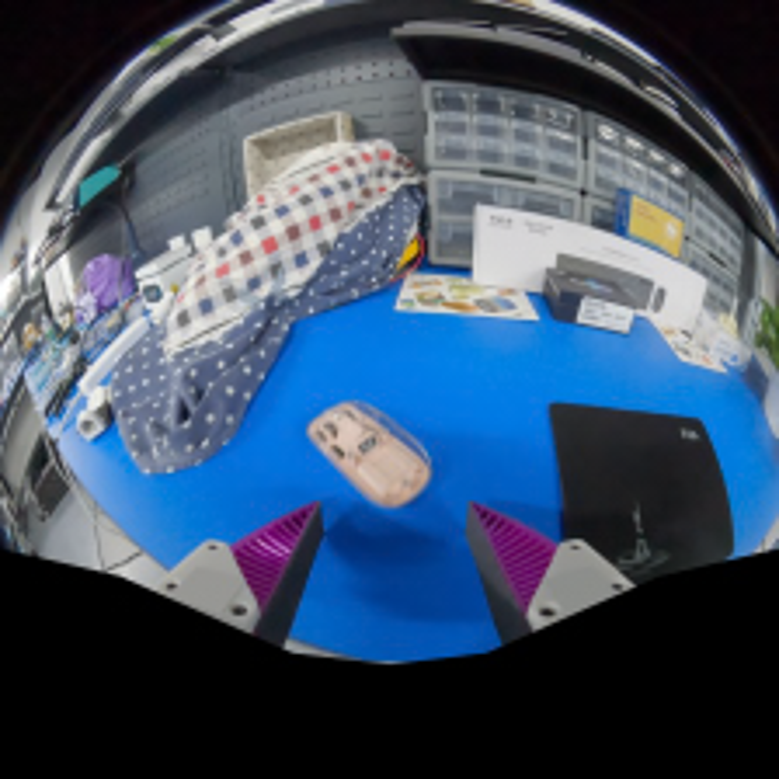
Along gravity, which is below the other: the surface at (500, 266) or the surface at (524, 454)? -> The surface at (524, 454)
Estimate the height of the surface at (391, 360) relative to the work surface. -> About 0.0 centimetres
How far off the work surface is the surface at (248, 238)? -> About 13.7 centimetres
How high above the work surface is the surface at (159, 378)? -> About 1.6 centimetres
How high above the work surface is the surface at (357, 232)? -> About 10.7 centimetres
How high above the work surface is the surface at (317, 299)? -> About 2.5 centimetres
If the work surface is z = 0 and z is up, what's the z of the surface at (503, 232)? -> About 10.4 centimetres
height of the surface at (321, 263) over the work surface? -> About 7.6 centimetres
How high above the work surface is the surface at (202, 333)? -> About 4.7 centimetres
